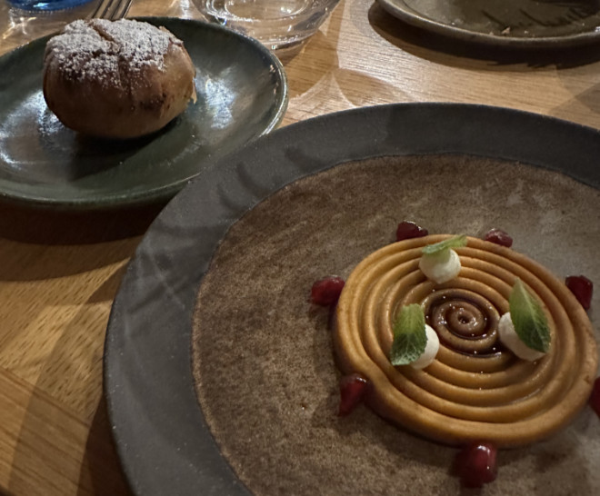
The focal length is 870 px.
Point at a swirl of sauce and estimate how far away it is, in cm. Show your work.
Position in the image: (466, 346)
Endpoints: (339, 301), (590, 390)
Span in pixels = sqrt((590 - 339)**2 + (390 - 301)**2) = 266 px
Physical span ~ 8.5 cm
Distance = focal length * physical span / span in pixels = 870 * 8.5 / 266 = 27.8 cm
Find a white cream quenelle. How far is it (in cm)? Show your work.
Position in the image: (428, 350)
Endpoints: (420, 369), (435, 331)
Span in pixels = sqrt((435 - 420)**2 + (369 - 331)**2) = 41 px
Physical span ~ 1.3 cm
Distance = focal length * physical span / span in pixels = 870 * 1.3 / 41 = 27.6 cm
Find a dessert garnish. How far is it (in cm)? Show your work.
Position in the image: (528, 318)
Endpoints: (515, 282), (543, 352)
Span in pixels = sqrt((543 - 515)**2 + (352 - 282)**2) = 75 px
Physical span ~ 2.3 cm
Distance = focal length * physical span / span in pixels = 870 * 2.3 / 75 = 26.7 cm
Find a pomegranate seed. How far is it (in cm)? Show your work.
Position in the image: (476, 464)
Endpoints: (465, 486), (488, 442)
Span in pixels = sqrt((488 - 465)**2 + (486 - 442)**2) = 50 px
Physical span ~ 1.4 cm
Distance = focal length * physical span / span in pixels = 870 * 1.4 / 50 = 24.4 cm
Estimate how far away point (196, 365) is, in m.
0.262
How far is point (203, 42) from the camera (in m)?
0.439
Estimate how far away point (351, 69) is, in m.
0.450
